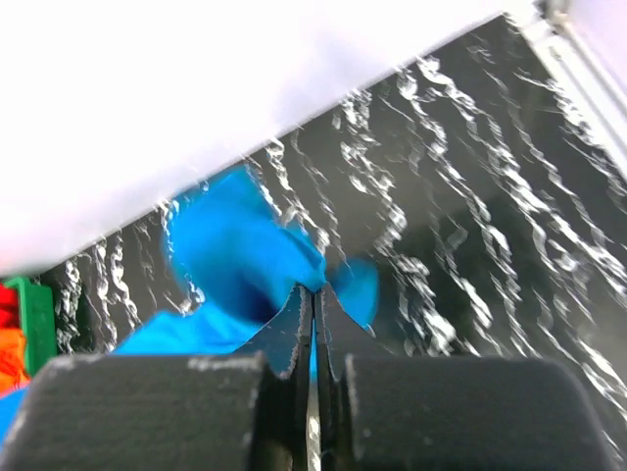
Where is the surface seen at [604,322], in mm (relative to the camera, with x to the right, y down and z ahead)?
(311, 89, 410)

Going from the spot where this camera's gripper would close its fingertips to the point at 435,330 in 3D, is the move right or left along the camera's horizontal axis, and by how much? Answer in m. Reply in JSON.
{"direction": "right", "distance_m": 0.146}

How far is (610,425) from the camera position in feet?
1.283

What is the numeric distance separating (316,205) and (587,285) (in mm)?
345

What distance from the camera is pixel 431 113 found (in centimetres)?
52.5

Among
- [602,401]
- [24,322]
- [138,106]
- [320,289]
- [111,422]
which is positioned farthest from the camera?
[24,322]

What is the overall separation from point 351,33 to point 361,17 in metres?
0.023

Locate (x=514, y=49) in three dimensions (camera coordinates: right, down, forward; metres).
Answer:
(0.261, -0.251, 0.502)

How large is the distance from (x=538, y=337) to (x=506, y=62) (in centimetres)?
35.2

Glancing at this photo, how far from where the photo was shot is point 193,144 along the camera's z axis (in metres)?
0.553

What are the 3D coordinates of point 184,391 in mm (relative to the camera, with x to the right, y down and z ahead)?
(-11, 13, 33)

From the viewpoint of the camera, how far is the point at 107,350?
64.2 cm

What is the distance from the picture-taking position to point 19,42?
0.341 m

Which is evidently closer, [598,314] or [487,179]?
[598,314]

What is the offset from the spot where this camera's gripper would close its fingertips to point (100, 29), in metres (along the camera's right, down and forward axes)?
(-0.202, -0.216, 0.207)

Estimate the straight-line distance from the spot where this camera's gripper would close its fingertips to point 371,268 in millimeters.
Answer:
371

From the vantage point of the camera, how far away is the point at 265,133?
59.2 centimetres

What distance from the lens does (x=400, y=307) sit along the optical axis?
0.488 meters

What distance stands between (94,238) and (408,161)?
1.855 ft

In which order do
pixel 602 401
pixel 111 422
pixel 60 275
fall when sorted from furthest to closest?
pixel 60 275 → pixel 602 401 → pixel 111 422

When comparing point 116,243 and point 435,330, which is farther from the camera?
point 116,243

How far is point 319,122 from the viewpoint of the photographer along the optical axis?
0.584m

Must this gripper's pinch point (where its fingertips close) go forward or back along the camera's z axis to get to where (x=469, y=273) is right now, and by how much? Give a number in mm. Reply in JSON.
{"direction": "forward", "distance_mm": 318}

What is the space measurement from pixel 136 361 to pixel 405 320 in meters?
0.475

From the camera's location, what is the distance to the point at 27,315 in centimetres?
64.9

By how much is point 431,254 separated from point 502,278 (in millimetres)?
86

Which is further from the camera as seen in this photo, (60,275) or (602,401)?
(60,275)
